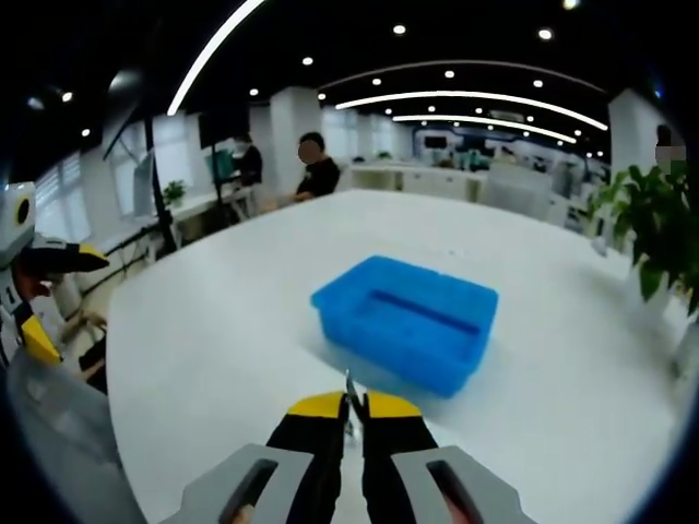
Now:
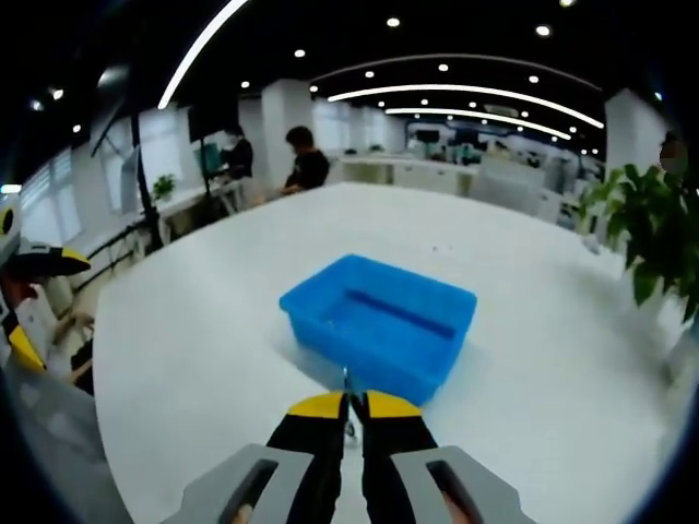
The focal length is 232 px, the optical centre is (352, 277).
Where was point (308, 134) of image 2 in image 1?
[320, 140]
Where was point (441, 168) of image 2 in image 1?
[450, 175]
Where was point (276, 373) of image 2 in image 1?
[306, 371]
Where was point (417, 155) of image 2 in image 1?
[425, 162]
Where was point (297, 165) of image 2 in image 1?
[308, 172]
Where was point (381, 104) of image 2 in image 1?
[388, 111]
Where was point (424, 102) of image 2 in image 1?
[431, 108]
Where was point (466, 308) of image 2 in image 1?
[489, 305]
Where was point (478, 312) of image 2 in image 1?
[500, 310]
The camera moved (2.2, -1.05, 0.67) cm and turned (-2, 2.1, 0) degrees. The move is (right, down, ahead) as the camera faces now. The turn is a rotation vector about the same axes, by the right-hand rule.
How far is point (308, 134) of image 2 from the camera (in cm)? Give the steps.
Match in image 1: (320, 140)
Lens distortion: too large to triangulate
Depth by eye ~ 157.5 cm
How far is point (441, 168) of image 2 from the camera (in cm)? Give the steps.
Match in image 1: (450, 175)
Lens distortion: too large to triangulate
Depth by eye ~ 208.5 cm
